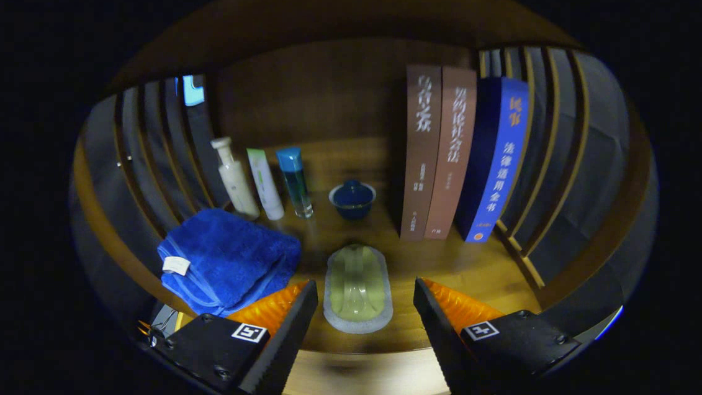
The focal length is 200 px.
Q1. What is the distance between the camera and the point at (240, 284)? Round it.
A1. The estimated depth of the point at (240, 284) from the camera is 0.17 m.

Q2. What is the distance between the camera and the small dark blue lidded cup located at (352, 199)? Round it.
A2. The estimated depth of the small dark blue lidded cup located at (352, 199) from the camera is 0.32 m.

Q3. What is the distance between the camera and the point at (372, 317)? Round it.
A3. The estimated depth of the point at (372, 317) from the camera is 0.16 m.

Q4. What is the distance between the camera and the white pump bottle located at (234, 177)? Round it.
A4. The estimated depth of the white pump bottle located at (234, 177) from the camera is 0.31 m.

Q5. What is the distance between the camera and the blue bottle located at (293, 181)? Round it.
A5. The estimated depth of the blue bottle located at (293, 181) from the camera is 0.31 m.

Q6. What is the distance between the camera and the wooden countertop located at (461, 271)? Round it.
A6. The estimated depth of the wooden countertop located at (461, 271) from the camera is 0.23 m.

